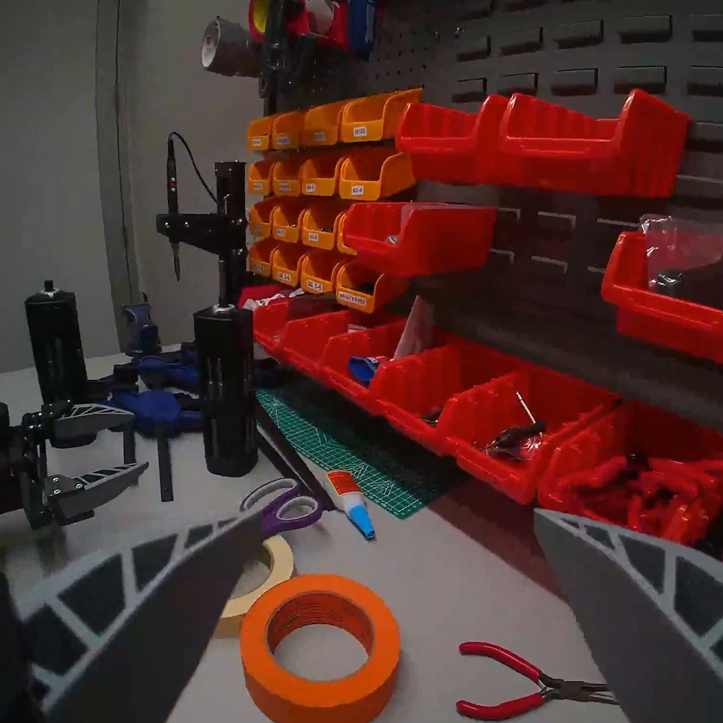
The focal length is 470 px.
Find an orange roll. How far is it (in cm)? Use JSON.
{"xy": [321, 683], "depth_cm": 28.8}
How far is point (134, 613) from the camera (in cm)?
6.9
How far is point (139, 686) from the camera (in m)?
0.07
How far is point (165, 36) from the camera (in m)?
1.51
